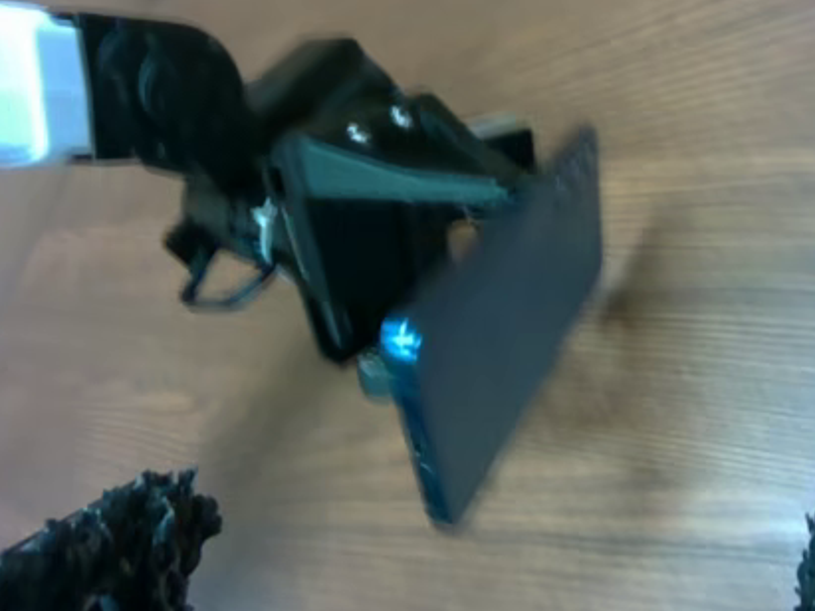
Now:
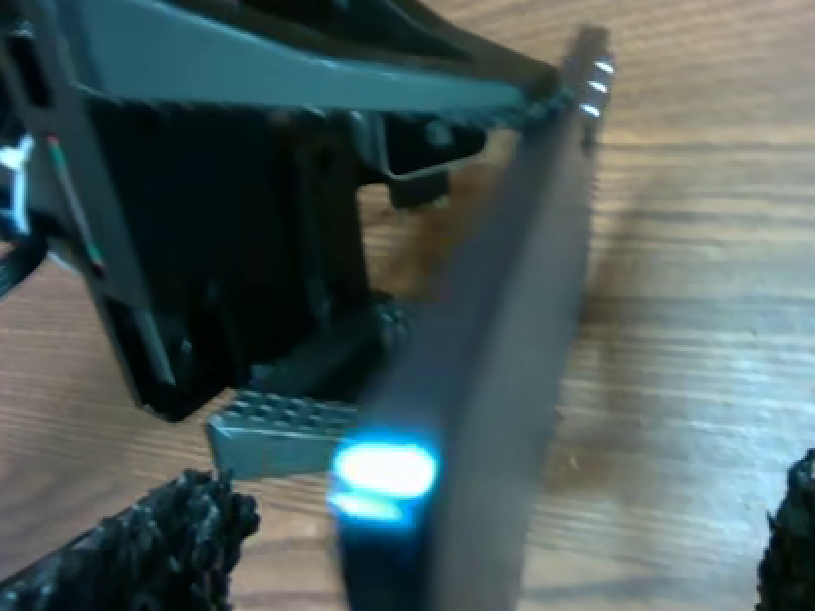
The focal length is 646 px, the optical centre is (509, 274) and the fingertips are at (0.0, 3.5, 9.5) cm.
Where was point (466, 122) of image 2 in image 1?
[474, 200]
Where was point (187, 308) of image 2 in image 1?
[347, 300]
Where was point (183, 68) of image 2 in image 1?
[347, 183]
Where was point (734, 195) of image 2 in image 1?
[728, 212]
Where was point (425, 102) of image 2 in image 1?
[458, 197]
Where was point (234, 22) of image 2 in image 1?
[370, 159]
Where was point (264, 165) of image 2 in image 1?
[391, 215]
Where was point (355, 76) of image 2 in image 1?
[425, 185]
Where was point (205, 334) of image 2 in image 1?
[363, 311]
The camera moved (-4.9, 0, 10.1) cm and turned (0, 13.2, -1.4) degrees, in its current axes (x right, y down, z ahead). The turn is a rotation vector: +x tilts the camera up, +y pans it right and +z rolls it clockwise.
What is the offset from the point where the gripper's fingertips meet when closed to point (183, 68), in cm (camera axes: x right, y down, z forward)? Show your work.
Match in image 1: (347, 183)
Lens distortion: small
Corrected for the turn = (347, 183) rotated by (0, -13.2, 1.4) degrees = (179, 169)
Parallax in y = 169 - 68 = 101 px
Pixels from centre = 169 - 274 = -105 px
Depth = (focal length · move down - pixels from centre · move ahead) / parallax = (646 · 0 - (-105) · 10.1) / 101 = (0 - (-1060.5)) / 101 = 1060.5 / 101 = 10.5 cm
Right of the camera = (x - centre x) · depth / focal length = (183 - 509) · 10.5 / 646 = -5.3 cm
Down from the camera = (y - centre y) · depth / focal length = (68 - 274) · 10.5 / 646 = -3.3 cm
From the fingertips = (right, down, depth) - fingertips = (-5.3, -3.3, 10.5) - (0.0, 3.5, 9.5) = (-5.3, -6.8, 1.0) cm
Between the fingers? no
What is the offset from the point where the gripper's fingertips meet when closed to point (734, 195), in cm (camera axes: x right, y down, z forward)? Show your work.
Match in image 1: (728, 212)
Lens distortion: small
Corrected for the turn = (728, 212) rotated by (0, -13.2, 1.4) degrees = (573, 218)
Parallax in x = 573 - 734 = -161 px
Pixels from centre = 573 - 509 = 64 px
Depth = (focal length · move right - pixels from centre · move ahead) / parallax = (646 · (-4.9) - 64 · 10.1) / (-161) = (-3165.4 - 646.4) / (-161) = -3811.8 / (-161) = 23.7 cm
Right of the camera = (x - centre x) · depth / focal length = (734 - 509) · 23.7 / 646 = 8.3 cm
Down from the camera = (y - centre y) · depth / focal length = (195 - 274) · 23.7 / 646 = -2.9 cm
From the fingertips = (right, down, depth) - fingertips = (8.3, -2.9, 23.7) - (0.0, 3.5, 9.5) = (8.3, -6.4, 14.2) cm
Between the fingers? no
